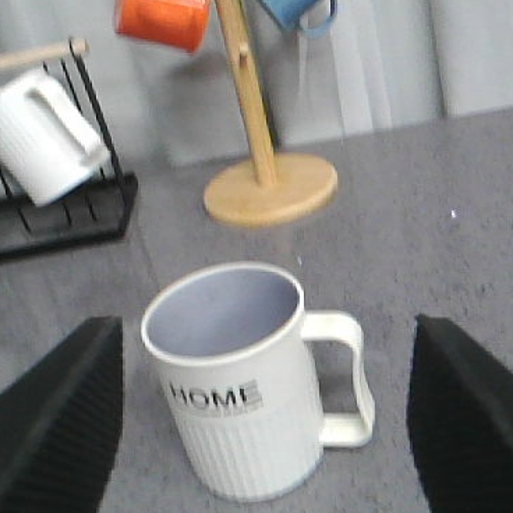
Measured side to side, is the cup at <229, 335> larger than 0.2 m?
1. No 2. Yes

1. No

